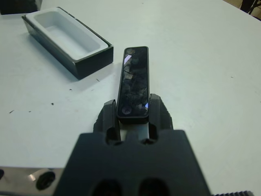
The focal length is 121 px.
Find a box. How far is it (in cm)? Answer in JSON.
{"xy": [67, 39], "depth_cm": 14.8}
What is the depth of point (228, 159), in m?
0.107
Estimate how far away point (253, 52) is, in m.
0.229
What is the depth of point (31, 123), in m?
0.093
